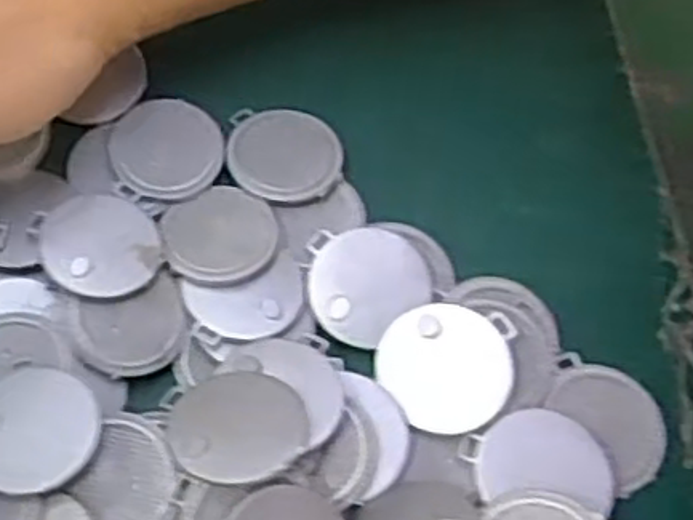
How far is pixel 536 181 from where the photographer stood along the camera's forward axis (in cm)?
37.5

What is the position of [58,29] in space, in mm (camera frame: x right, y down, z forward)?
(-89, -72, 293)

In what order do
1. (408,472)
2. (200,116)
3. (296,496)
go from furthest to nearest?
(200,116) > (408,472) > (296,496)

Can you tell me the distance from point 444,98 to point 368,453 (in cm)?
14.4

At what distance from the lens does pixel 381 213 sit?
1.162 feet

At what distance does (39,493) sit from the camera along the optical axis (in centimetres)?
27.4

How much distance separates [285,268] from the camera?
339 millimetres

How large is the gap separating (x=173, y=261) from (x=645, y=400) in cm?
16.1

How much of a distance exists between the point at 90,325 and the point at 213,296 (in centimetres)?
4.2

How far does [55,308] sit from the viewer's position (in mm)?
315

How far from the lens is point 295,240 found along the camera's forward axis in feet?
1.133

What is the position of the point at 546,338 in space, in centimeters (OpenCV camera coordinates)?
(6.3, 2.5, 34.6)

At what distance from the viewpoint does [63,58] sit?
0.295 meters

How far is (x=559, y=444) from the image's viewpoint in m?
0.328

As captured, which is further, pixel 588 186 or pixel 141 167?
pixel 588 186

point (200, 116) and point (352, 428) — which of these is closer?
point (352, 428)

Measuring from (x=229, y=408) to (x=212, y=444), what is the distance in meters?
0.015

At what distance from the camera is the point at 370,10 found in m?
0.400

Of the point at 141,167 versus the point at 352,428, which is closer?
the point at 352,428

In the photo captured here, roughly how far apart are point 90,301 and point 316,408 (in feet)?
0.261

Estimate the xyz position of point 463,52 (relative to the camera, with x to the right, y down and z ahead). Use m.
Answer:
(0.044, -0.082, 0.399)

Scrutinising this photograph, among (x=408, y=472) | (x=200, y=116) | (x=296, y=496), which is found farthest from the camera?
(x=200, y=116)

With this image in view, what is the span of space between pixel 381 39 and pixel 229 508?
0.199 metres
